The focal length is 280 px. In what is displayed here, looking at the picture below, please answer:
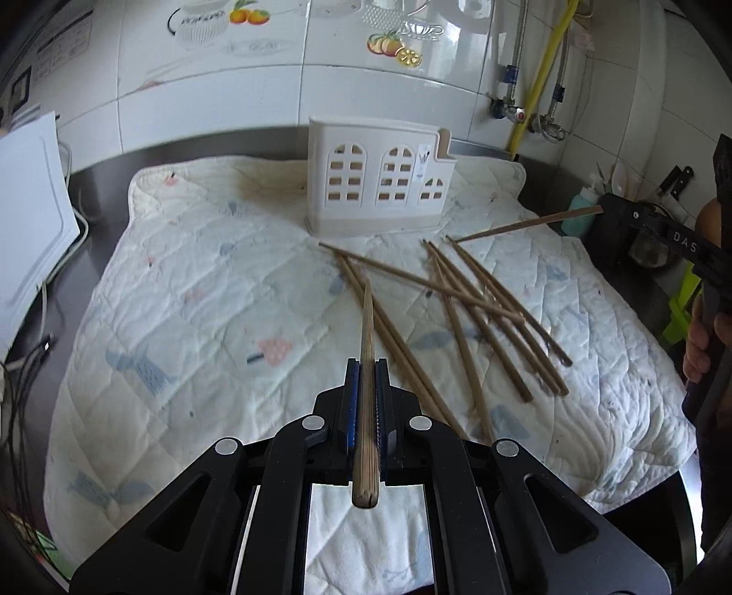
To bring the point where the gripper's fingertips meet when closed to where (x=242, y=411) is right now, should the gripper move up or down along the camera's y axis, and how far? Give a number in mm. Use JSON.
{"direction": "down", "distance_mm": 45}

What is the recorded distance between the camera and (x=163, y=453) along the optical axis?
0.130m

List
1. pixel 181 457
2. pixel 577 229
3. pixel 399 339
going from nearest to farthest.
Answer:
pixel 181 457 < pixel 399 339 < pixel 577 229

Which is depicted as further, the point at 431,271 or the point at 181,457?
the point at 431,271

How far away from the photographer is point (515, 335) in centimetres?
24.9

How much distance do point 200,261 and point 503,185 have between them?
0.590 meters

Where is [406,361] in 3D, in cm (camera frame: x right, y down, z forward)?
(3.0, 5.2, 21.7)

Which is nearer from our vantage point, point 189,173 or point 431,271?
point 431,271

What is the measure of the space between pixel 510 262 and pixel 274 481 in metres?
0.390

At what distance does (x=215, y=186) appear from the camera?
0.380 metres

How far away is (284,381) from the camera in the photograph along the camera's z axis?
19.3 centimetres

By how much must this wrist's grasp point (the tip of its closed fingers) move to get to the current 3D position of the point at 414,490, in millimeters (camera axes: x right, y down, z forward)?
(29, 87, 14)

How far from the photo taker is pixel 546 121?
440 mm

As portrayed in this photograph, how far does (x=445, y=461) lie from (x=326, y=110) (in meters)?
0.489

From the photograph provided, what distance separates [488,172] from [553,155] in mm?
254

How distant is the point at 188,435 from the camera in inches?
5.74

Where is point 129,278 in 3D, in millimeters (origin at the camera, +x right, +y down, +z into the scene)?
(-281, -20, 242)

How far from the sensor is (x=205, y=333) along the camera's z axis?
0.210m

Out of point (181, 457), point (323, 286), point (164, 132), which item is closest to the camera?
point (181, 457)

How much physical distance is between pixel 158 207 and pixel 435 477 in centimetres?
50.8

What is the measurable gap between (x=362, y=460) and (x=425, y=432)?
0.020m

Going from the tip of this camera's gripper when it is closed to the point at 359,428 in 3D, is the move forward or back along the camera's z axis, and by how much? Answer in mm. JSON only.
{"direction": "back", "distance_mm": 48}

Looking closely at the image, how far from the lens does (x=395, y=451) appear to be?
0.230 feet

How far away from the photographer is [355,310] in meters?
0.255

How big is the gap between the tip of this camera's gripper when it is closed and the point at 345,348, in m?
0.094

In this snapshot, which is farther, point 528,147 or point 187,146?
point 528,147

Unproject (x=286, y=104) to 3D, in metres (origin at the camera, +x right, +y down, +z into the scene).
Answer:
(-0.134, -0.308, 0.364)
